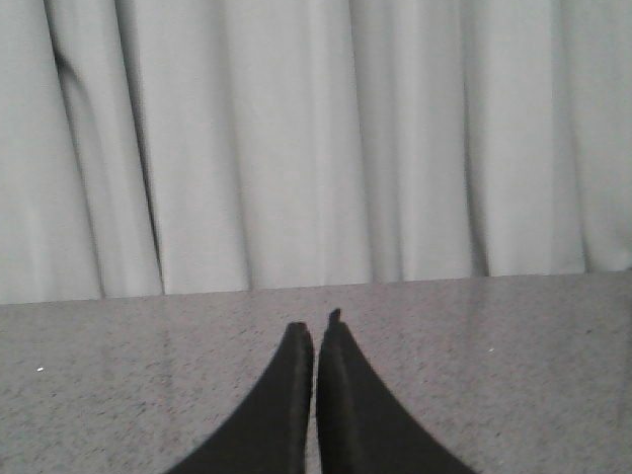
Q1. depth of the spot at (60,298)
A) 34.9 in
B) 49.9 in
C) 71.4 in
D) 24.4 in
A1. D)

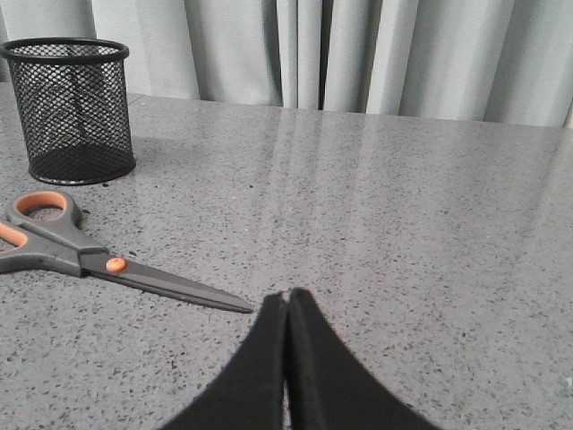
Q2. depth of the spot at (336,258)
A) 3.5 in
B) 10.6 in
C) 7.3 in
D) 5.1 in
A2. B)

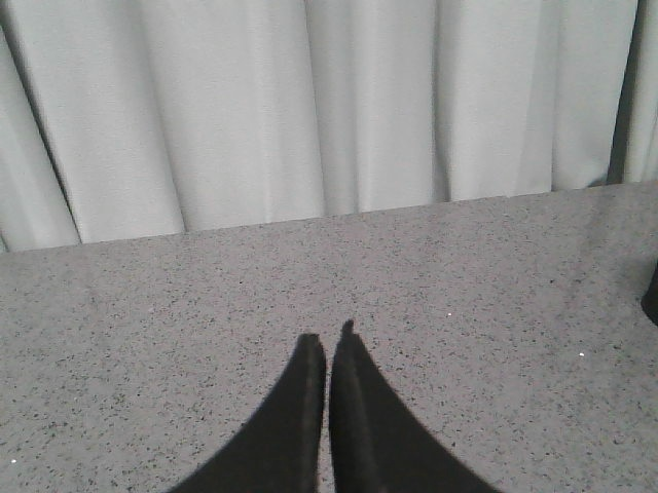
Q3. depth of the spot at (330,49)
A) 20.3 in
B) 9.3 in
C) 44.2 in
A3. A)

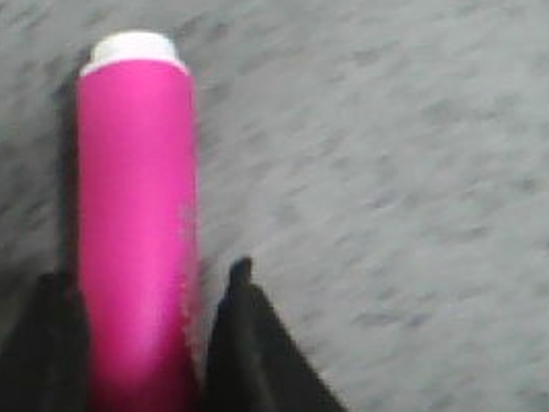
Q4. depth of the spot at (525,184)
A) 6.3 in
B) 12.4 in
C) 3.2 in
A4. A)

